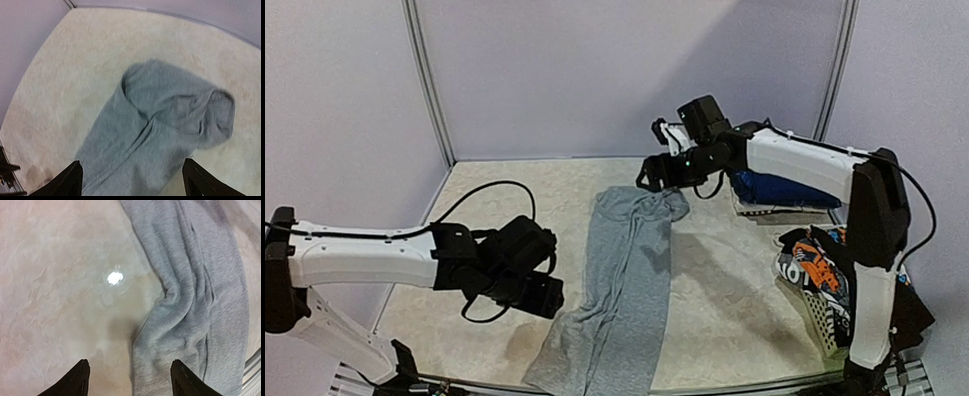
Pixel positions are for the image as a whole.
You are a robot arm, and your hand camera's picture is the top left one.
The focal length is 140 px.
Which has more distance from the camera: the grey shirt located at x=163, y=118 or the point at x=59, y=33?
The point at x=59, y=33
Is distance camera to the point at x=169, y=163 smaller than 5.1 inches? Return a boolean.
False
Compute the depth difference, the point at x=101, y=81 minus the point at x=132, y=144. In inches, please.
2.7 inches
please estimate depth for the point at x=240, y=96
In inches, please.
8.5 inches
